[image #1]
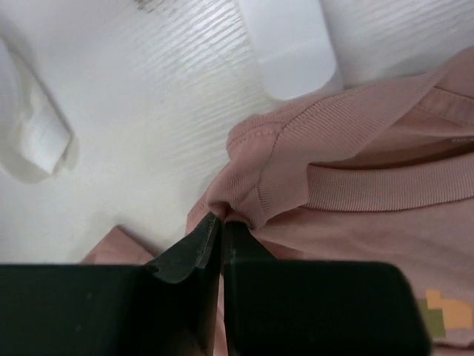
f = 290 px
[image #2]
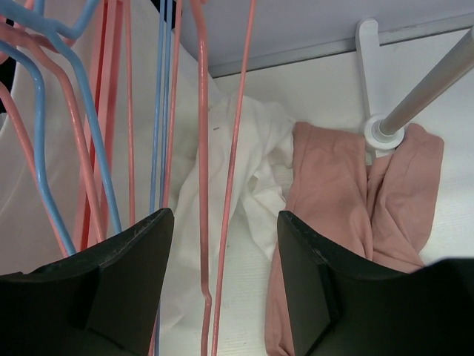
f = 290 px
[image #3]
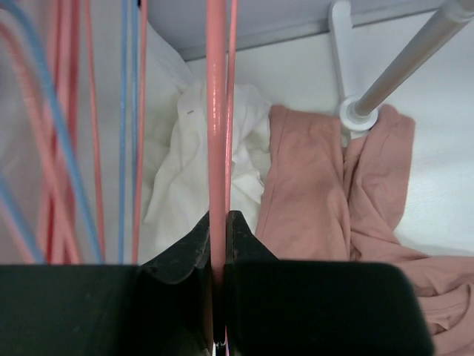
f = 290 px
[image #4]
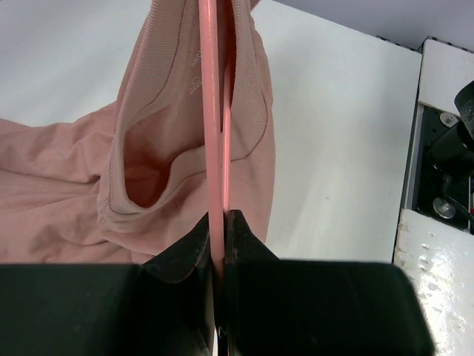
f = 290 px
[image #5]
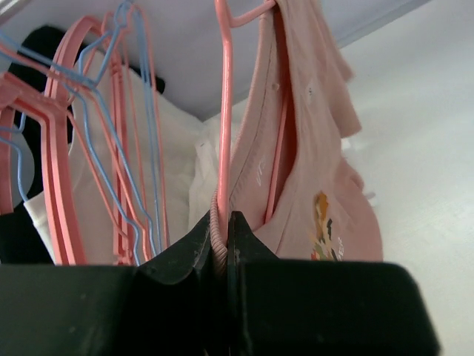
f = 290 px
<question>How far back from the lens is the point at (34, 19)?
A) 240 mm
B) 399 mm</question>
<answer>B) 399 mm</answer>
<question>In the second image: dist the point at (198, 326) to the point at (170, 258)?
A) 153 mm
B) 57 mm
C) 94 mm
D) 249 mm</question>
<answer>A) 153 mm</answer>
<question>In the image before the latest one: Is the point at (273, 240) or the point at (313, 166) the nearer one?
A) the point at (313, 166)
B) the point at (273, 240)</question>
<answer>B) the point at (273, 240)</answer>
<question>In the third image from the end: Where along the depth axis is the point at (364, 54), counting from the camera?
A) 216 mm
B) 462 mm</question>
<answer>B) 462 mm</answer>
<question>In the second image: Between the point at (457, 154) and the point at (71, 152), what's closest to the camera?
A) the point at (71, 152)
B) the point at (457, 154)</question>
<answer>A) the point at (71, 152)</answer>
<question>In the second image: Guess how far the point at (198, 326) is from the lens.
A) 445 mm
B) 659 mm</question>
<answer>A) 445 mm</answer>
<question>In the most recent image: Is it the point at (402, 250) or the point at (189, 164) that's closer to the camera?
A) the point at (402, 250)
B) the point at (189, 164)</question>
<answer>A) the point at (402, 250)</answer>
